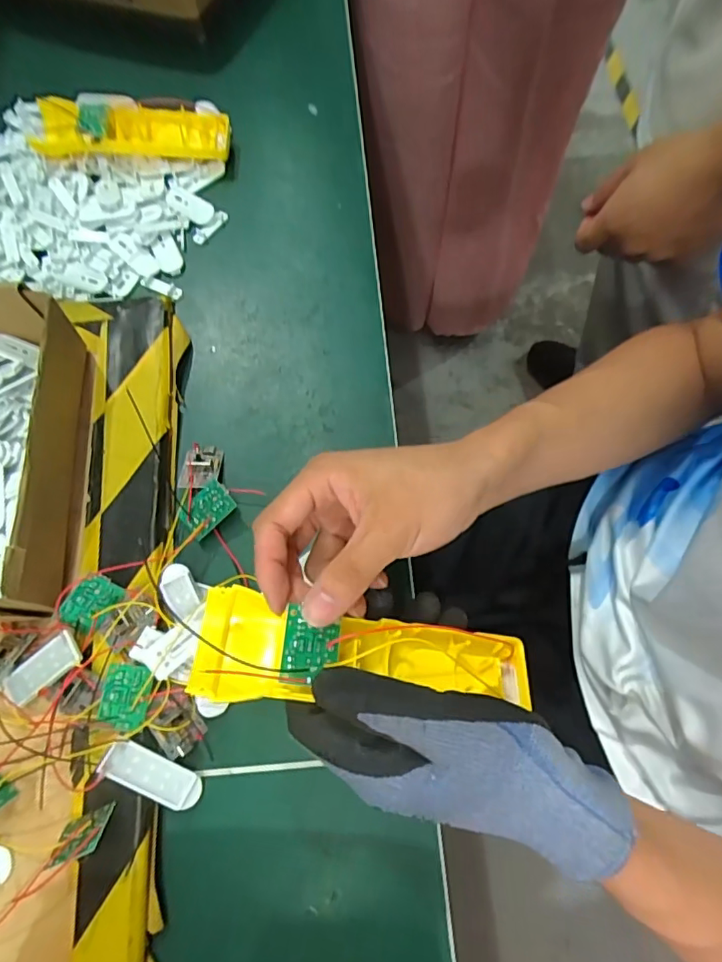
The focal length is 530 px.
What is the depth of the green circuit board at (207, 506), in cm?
35.6
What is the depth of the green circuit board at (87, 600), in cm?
32.5
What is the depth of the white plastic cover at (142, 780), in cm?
30.2
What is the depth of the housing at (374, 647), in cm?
26.1
